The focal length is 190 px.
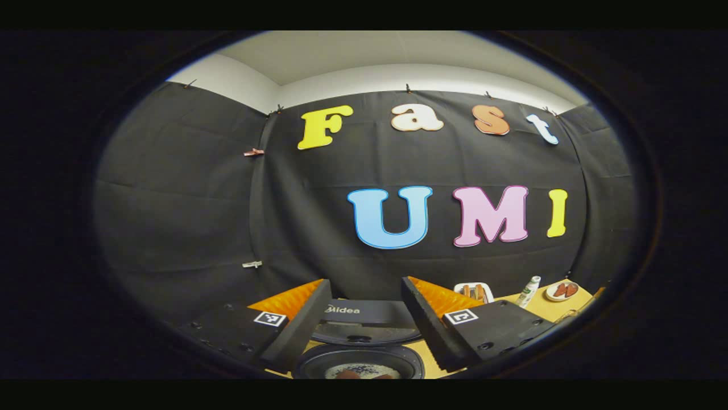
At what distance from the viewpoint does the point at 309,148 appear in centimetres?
80.6

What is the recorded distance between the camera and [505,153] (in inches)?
23.57

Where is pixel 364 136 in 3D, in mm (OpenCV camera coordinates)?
(0, -358, 753)

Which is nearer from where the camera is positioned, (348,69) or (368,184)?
(368,184)

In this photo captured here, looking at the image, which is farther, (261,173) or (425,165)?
(261,173)

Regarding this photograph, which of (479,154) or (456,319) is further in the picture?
(479,154)

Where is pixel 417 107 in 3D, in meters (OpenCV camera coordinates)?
(0.246, -0.525, 0.704)

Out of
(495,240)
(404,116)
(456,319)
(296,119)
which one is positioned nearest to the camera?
(456,319)

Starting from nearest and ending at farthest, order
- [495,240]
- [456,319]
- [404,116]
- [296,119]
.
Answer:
[456,319]
[495,240]
[404,116]
[296,119]

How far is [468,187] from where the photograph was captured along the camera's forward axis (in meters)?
0.652

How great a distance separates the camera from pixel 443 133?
2.221 ft

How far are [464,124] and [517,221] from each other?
54.3 centimetres

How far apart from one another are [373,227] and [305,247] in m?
0.334

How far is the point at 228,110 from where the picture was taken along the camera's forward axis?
64.6 centimetres

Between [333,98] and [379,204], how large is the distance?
69.1cm

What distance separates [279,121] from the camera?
0.876m

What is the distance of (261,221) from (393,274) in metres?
0.714

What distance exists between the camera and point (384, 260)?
2.383 ft

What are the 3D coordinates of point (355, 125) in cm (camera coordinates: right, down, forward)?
(-4.2, -42.9, 76.4)

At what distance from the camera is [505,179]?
0.603 meters

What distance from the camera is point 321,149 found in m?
0.790

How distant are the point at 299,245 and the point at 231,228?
36.5cm

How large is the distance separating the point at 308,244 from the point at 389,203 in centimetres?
41.3
